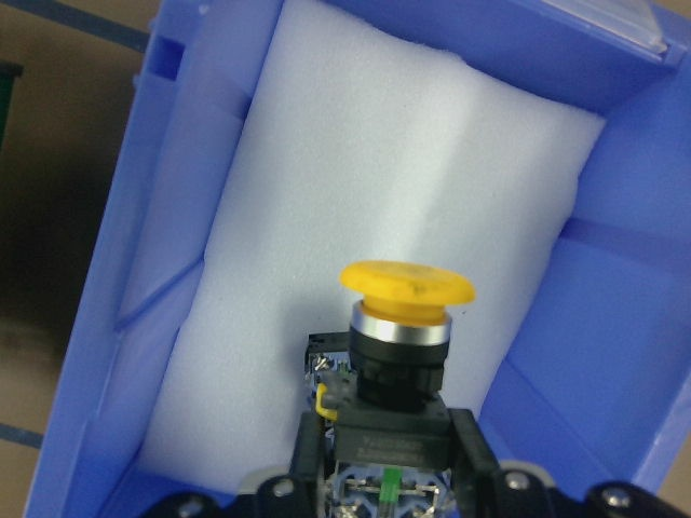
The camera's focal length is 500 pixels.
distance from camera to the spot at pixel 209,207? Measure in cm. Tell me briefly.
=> The depth of the spot at pixel 209,207 is 22.6 centimetres.
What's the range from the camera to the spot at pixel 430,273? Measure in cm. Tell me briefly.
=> Measured from the camera, the spot at pixel 430,273 is 15.9 centimetres away.
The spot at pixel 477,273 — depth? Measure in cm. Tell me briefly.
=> The spot at pixel 477,273 has a depth from the camera of 25.9 centimetres.
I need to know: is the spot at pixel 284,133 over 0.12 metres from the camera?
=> Yep
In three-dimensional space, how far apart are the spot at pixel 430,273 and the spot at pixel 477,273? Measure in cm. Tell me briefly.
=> Between the spot at pixel 430,273 and the spot at pixel 477,273, the distance is 10.8 centimetres.
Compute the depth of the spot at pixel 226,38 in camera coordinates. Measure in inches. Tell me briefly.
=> Relative to the camera, the spot at pixel 226,38 sits at a depth of 6.2 inches.
